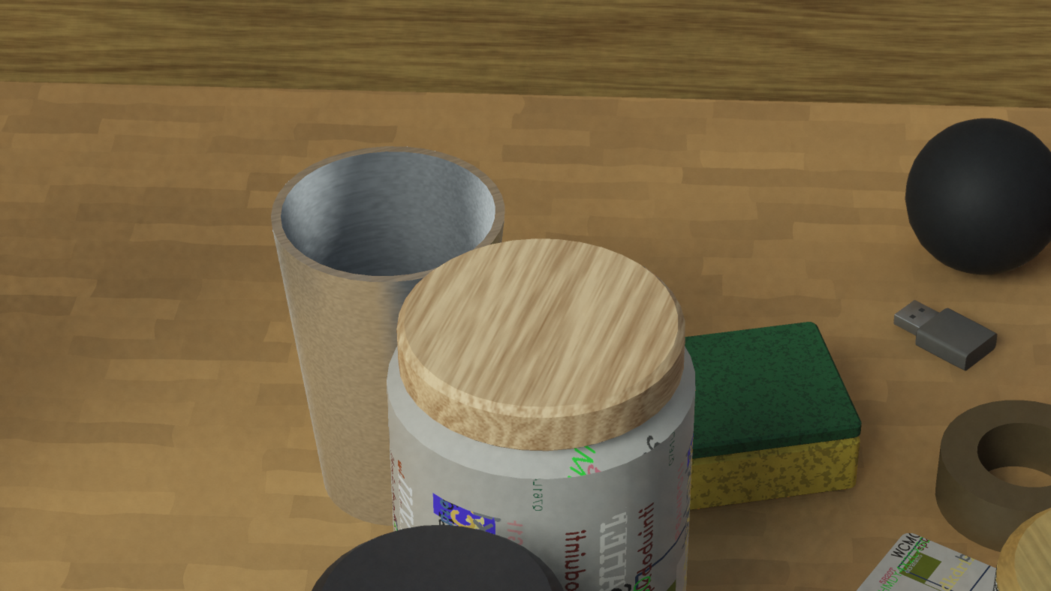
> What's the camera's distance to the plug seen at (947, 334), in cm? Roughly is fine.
92 centimeters
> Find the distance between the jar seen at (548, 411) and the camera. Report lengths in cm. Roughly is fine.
68 centimeters
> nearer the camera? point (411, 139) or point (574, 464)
Point (574, 464)
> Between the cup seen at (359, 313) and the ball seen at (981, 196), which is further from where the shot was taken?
The ball
